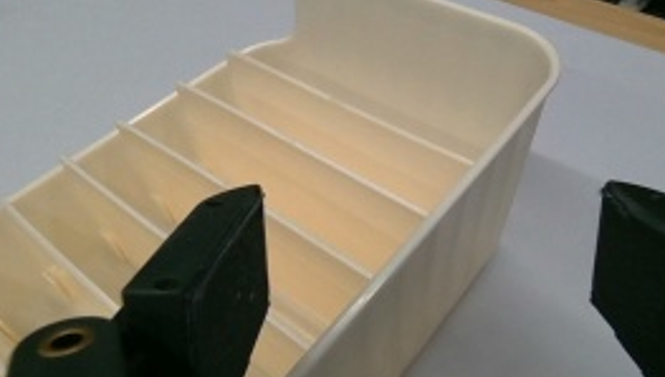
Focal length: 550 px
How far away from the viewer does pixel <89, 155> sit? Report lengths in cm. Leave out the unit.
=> 21.4
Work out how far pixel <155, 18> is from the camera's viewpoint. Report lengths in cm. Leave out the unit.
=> 38.1
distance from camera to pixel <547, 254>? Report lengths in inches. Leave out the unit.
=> 9.1
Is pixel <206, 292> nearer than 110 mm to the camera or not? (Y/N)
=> Y
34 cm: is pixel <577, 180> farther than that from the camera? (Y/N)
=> N
